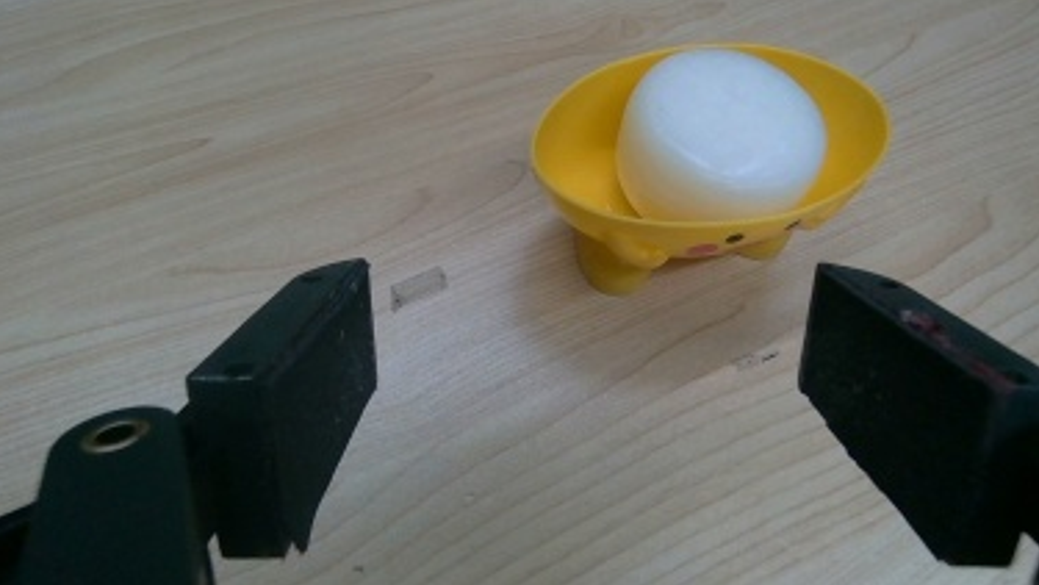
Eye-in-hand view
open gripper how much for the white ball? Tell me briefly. About 64 mm.
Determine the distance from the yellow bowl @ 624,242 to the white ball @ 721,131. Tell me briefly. About 45 mm apart.
